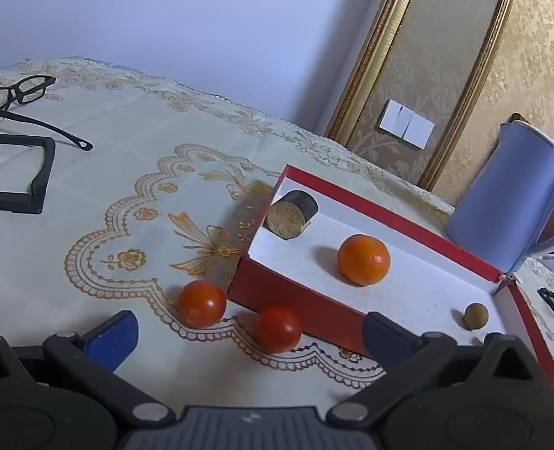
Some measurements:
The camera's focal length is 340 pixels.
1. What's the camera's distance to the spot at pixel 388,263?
26.8 cm
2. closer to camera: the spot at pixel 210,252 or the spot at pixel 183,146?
the spot at pixel 210,252
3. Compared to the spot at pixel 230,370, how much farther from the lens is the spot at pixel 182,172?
15.7 cm
